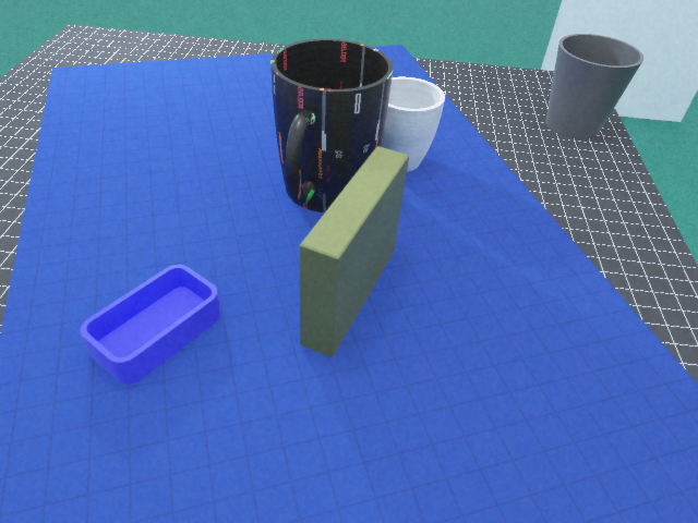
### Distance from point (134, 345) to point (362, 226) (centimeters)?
15.0cm

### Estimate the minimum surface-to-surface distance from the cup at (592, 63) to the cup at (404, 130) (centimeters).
12.8cm

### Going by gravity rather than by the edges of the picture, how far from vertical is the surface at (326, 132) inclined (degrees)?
2 deg

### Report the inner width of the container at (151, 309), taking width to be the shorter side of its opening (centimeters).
3.5cm

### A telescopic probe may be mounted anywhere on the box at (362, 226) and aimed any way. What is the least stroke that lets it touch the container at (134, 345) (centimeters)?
5.4cm

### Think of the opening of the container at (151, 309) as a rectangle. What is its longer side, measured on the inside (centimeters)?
6.6cm

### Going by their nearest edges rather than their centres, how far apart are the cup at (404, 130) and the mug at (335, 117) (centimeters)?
0.6cm

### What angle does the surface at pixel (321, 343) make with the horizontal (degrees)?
90 deg

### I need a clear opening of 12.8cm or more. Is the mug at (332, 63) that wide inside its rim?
No

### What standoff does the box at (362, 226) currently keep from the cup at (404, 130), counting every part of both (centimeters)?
8.5cm

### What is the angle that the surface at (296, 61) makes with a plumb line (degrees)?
1 deg

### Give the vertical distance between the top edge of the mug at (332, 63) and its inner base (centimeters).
9.6cm

